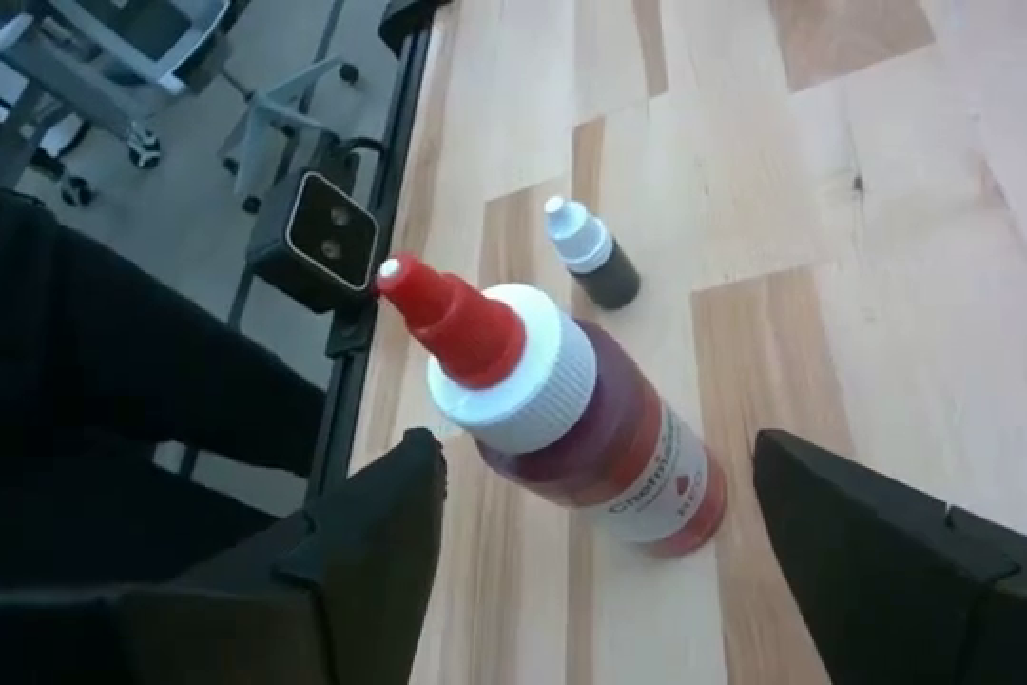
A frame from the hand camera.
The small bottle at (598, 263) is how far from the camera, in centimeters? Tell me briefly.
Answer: The estimated depth of the small bottle at (598, 263) from the camera is 20 centimeters.
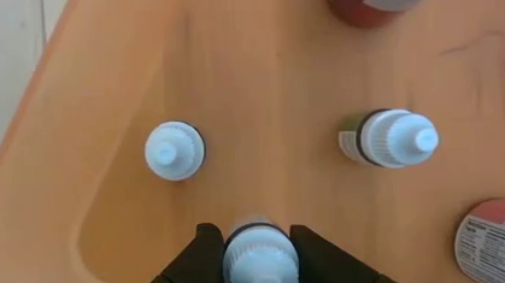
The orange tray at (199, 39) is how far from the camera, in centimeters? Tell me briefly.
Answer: The estimated depth of the orange tray at (199, 39) from the camera is 15 centimeters.
